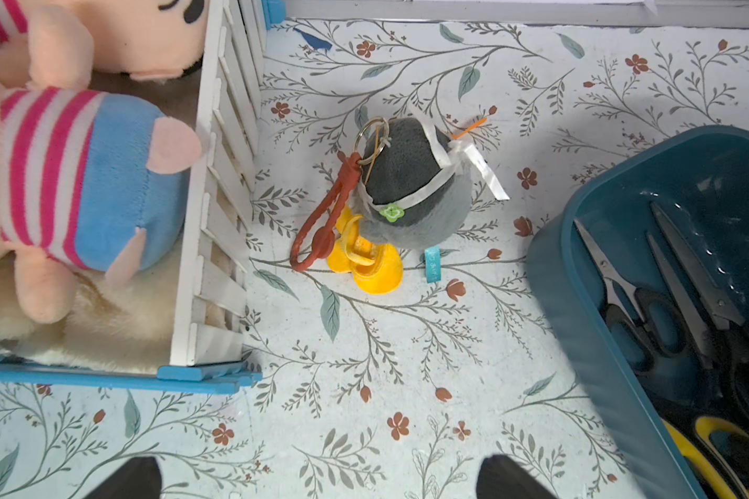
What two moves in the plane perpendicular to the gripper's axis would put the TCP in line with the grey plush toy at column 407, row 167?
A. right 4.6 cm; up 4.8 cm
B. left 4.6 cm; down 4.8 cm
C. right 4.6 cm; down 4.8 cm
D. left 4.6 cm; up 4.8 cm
A
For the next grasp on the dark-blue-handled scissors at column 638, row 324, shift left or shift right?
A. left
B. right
B
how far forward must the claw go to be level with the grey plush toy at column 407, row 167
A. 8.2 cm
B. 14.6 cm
B
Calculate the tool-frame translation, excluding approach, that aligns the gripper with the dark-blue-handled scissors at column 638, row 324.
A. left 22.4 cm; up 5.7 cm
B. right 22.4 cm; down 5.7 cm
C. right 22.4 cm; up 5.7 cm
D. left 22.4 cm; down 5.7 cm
B
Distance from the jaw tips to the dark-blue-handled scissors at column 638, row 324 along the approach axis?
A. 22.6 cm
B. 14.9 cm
B
